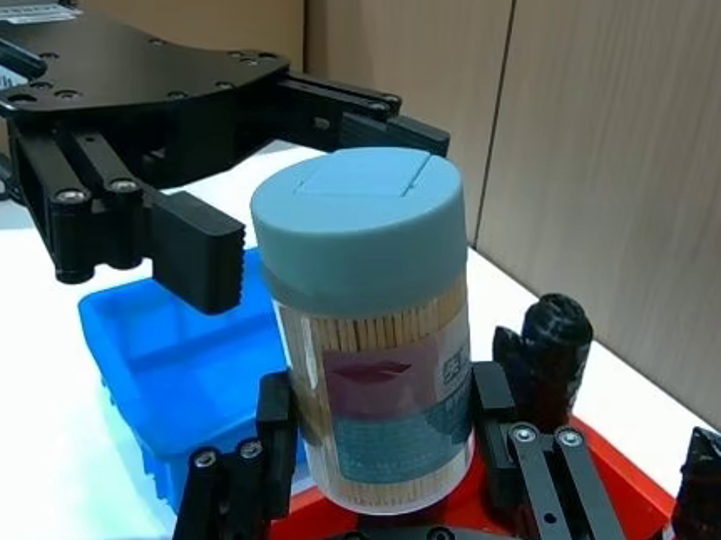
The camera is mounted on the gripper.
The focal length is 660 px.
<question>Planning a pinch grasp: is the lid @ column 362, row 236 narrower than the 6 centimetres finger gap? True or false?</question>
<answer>True</answer>
